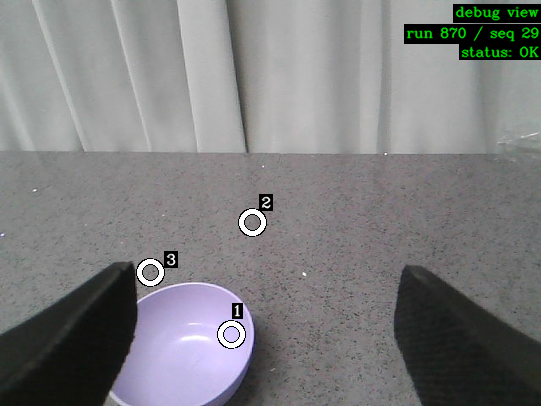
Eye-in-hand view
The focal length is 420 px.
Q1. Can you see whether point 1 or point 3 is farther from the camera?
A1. point 3

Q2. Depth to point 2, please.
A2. 59.0 centimetres

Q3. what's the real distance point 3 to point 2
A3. 15.4 centimetres

